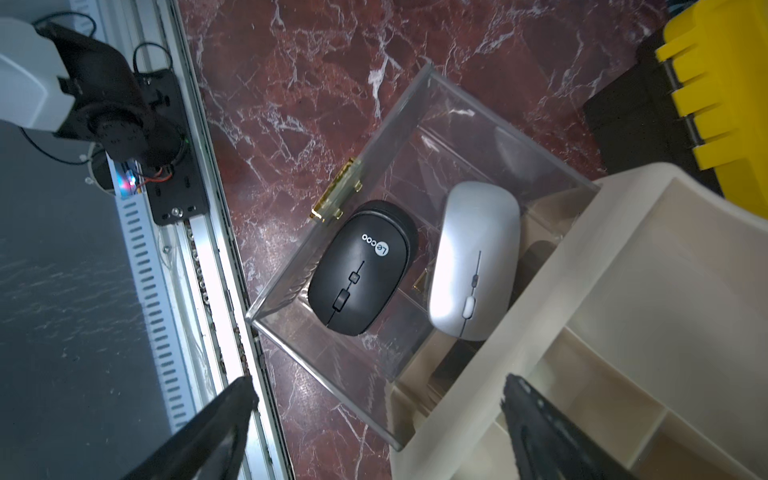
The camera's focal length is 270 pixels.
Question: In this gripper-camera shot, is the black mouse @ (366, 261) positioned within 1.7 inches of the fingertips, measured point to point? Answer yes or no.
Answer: No

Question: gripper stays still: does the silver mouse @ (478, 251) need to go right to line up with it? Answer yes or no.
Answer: No

